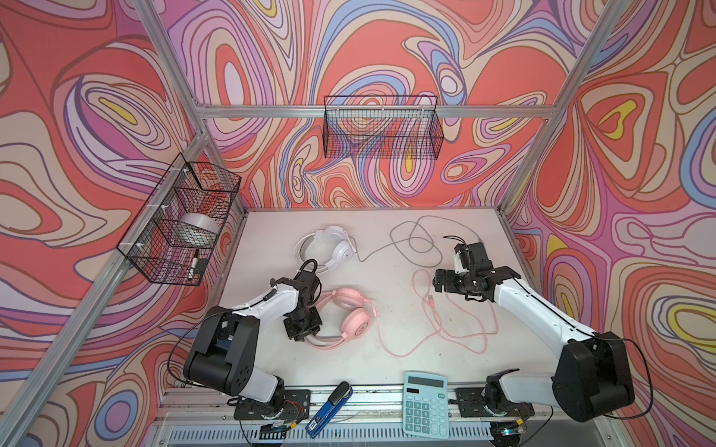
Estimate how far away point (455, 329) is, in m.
0.887
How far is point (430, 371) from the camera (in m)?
0.795
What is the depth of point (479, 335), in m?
0.888
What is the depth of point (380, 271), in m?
1.025
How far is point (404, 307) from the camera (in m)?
0.937
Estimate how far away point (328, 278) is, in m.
1.007
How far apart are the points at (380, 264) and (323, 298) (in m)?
0.262
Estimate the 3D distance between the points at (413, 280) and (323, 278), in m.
0.331
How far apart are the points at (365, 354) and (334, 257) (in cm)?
33.9
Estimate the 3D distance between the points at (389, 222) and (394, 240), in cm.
10.6
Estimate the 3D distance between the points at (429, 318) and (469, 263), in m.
0.301
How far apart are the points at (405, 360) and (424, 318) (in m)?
0.156
